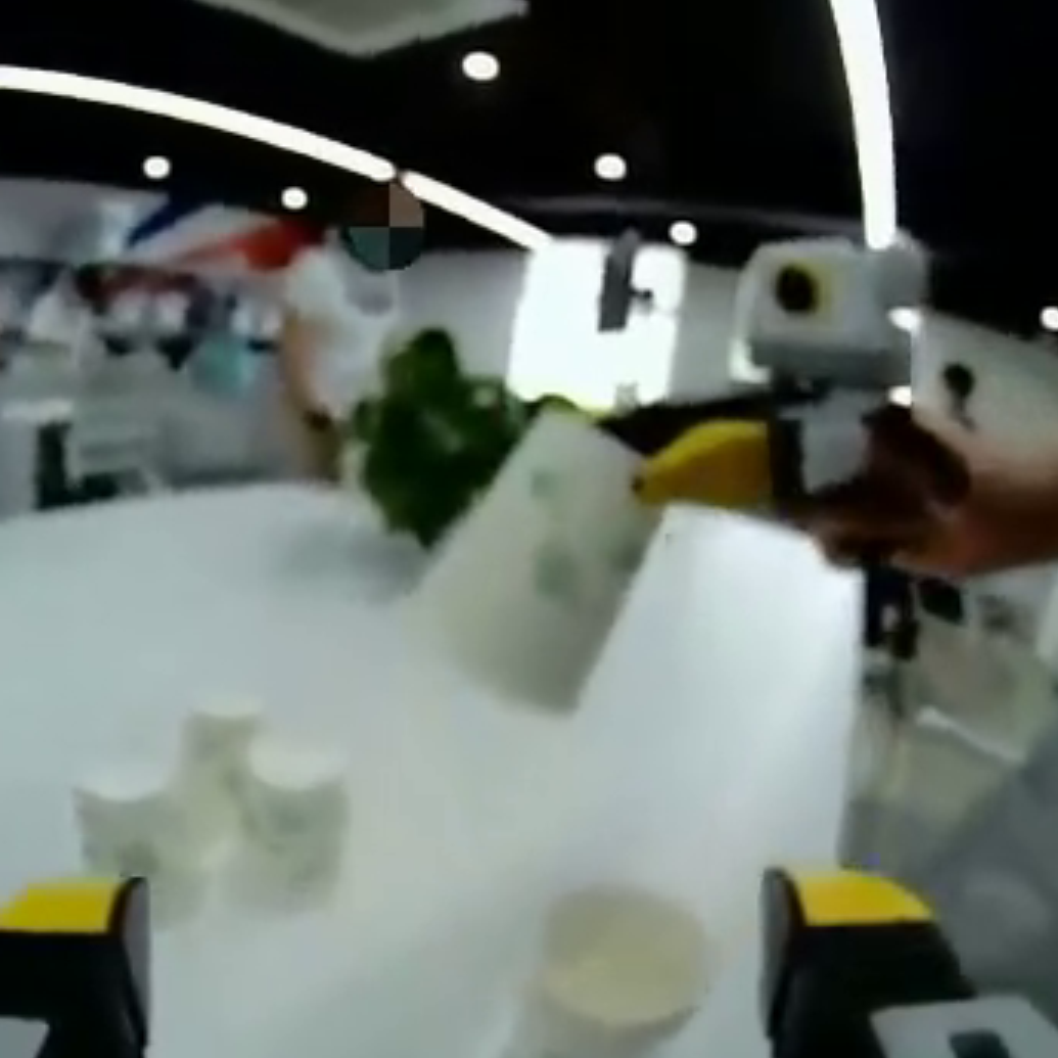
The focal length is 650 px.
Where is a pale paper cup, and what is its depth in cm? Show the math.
Location: (525, 590)
Endpoints: (478, 675), (615, 439)
Size in pixels = sqrt((615 - 478)^2 + (675 - 439)^2) = 273 px
Physical size ≈ 8.4 cm
Depth = focal length * physical size / size in pixels = 650 * 8.4 / 273 = 20.0 cm
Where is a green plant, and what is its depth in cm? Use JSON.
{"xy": [437, 430], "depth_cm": 75.3}
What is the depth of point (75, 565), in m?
0.78
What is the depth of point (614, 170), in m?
3.83
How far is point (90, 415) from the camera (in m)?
2.45
